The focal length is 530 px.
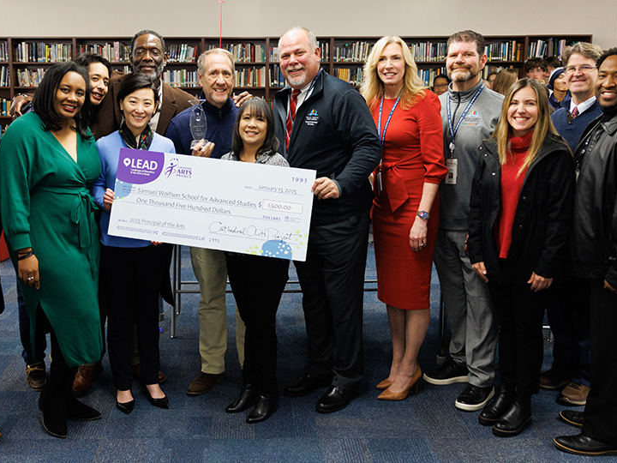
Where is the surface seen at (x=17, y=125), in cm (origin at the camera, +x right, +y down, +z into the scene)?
(-114, -41, 202)

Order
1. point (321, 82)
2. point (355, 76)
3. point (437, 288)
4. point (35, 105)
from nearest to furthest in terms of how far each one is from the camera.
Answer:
point (35, 105), point (321, 82), point (437, 288), point (355, 76)

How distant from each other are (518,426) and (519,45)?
22.2ft

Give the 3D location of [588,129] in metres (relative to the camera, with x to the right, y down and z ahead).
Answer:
(1.16, -0.43, 2.23)

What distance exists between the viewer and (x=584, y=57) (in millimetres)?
2716

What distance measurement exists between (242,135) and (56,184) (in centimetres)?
80

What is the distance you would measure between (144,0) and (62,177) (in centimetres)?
656

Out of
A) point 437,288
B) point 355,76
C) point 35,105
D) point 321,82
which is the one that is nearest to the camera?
point 35,105

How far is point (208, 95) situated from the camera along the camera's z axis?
2.64 metres

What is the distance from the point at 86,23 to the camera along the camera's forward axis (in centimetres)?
761

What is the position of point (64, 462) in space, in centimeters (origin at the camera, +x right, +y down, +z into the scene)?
(-99, 93, 209)

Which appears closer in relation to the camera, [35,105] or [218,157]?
[35,105]

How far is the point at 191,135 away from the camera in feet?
8.70

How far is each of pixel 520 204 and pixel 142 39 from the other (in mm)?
2173

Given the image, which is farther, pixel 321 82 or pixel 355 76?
pixel 355 76

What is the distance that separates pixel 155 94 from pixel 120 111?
33 cm

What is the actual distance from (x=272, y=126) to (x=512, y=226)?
1.11 m

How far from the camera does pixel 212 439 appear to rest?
7.47 ft

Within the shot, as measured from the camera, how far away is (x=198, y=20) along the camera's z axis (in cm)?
773

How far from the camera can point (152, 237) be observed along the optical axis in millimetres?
2248

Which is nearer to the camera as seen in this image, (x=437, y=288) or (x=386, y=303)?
(x=386, y=303)

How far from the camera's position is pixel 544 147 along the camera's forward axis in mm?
2189

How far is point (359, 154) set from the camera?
2318 millimetres
